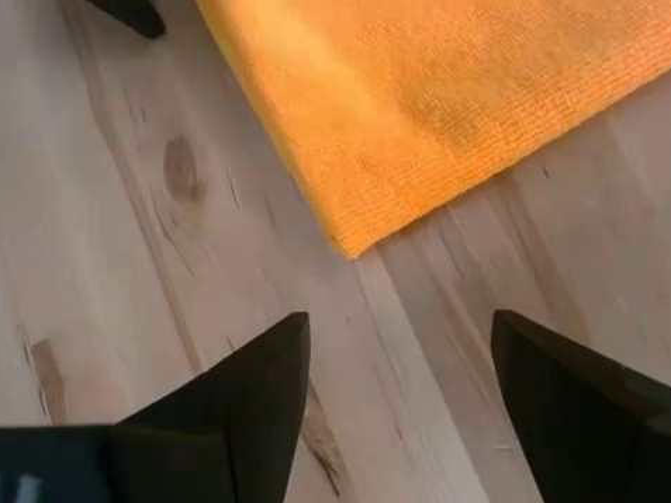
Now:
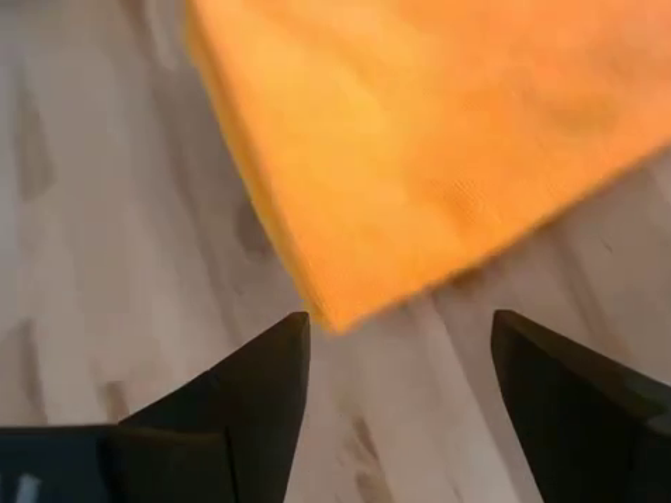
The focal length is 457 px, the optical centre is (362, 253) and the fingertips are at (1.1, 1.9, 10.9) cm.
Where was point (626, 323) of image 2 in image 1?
[570, 260]
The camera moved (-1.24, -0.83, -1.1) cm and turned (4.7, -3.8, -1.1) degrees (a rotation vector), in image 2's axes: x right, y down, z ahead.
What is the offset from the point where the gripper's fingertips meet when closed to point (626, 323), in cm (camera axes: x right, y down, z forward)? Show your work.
Same point in image 1: (570, 260)
Lens distortion: small
Without the rotation = (570, 260) rotated by (-4.7, 3.8, 1.1) degrees = (608, 303)
Shift in y = 303 - 323 = -20 px
Pixels from centre = 303 - 253 = 50 px
Depth = (focal length × move down - pixels from centre × move ahead) / shift = (457 × (-0.83) - 50 × (-1.1)) / (-20) = (-379.31 - (-55)) / (-20) = -324.31 / (-20) = 16.2 cm
Right of the camera = (x - centre x) × depth / focal length = (626 - 362) × 16.2 / 457 = 9.4 cm
Down from the camera = (y - centre y) × depth / focal length = (323 - 253) × 16.2 / 457 = 2.5 cm
From the fingertips = (right, down, depth) - fingertips = (9.4, 2.5, 16.2) - (1.1, 1.9, 10.9) = (8.3, 0.6, 5.3) cm
Between the fingers? no
